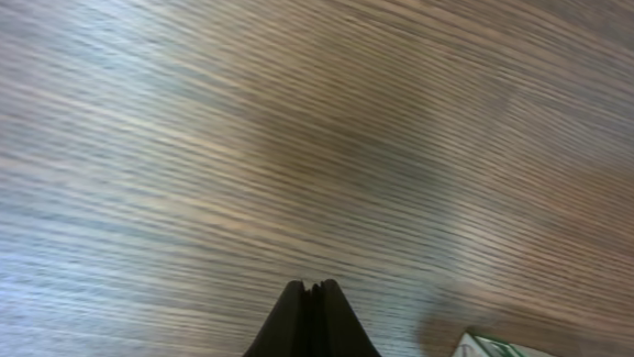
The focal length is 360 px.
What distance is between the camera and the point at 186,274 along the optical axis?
140mm

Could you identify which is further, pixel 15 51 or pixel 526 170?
pixel 526 170

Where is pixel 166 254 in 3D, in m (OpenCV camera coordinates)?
(-0.058, 0.029, 0.136)

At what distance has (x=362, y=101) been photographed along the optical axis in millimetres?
139

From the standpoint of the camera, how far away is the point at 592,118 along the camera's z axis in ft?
0.538

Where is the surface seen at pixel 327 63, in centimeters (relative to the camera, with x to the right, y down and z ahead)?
(0.4, -4.3, 13.2)

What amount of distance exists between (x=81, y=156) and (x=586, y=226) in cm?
22.7

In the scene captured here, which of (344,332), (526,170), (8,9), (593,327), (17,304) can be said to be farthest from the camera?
(593,327)

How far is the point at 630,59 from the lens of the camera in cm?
16.1

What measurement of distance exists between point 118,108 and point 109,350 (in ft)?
0.315

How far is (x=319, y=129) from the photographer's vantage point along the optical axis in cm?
13.7

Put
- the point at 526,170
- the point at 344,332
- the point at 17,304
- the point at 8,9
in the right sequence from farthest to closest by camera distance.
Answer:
the point at 526,170 → the point at 17,304 → the point at 8,9 → the point at 344,332

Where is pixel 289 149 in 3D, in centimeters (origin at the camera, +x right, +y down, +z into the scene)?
(-1.1, -1.1, 13.7)

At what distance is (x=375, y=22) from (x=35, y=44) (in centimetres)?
11.4

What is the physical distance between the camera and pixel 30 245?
125 mm

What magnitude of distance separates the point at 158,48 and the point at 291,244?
87mm

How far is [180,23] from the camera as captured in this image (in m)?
0.119

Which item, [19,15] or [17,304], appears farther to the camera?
[17,304]

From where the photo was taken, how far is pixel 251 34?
0.124 metres

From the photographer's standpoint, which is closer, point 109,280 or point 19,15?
point 19,15

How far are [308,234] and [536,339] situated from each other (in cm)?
14.4

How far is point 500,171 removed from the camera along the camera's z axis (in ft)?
0.525
